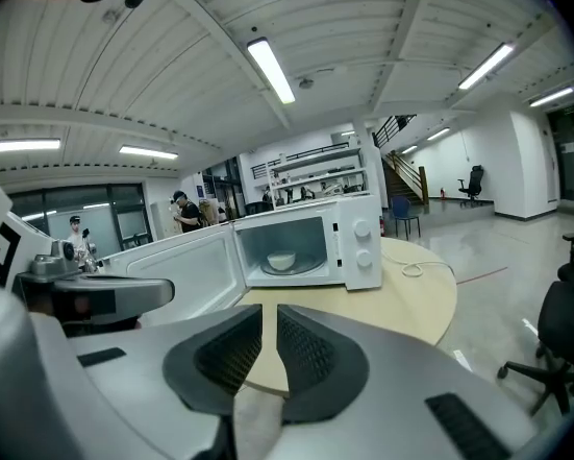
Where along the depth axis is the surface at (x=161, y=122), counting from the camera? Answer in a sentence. That's 1.93 m.
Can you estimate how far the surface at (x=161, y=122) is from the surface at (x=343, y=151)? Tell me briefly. Best guess: 3.34 m.
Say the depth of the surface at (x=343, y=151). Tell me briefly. Around 2.81 m.
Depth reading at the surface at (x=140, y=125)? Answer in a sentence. The depth is 1.66 m.
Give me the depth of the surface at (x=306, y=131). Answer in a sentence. The camera is 3.40 m from the surface at (x=306, y=131).
